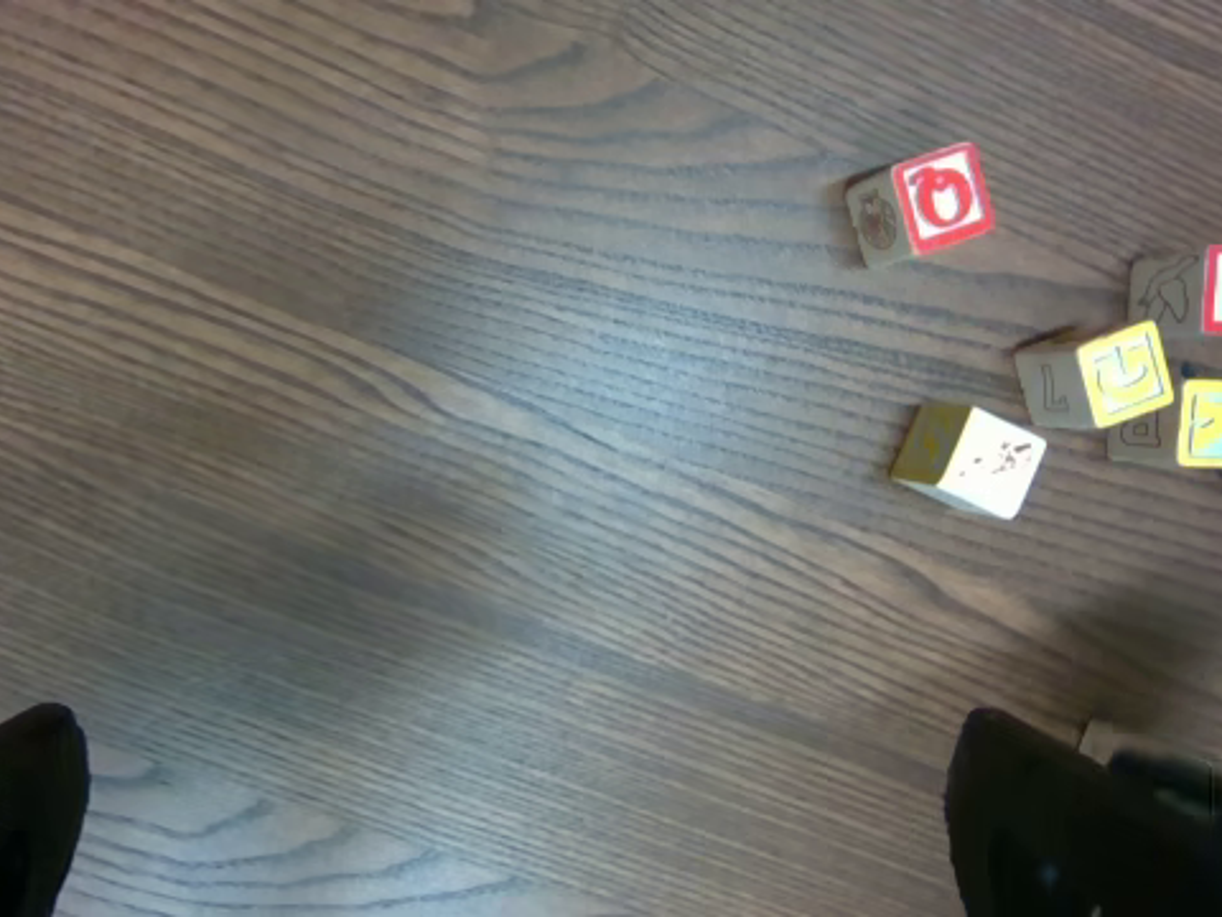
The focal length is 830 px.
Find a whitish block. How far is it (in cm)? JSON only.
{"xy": [968, 459], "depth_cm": 27.2}
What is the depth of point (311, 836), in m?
0.292
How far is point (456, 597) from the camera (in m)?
0.290
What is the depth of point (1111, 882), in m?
0.065
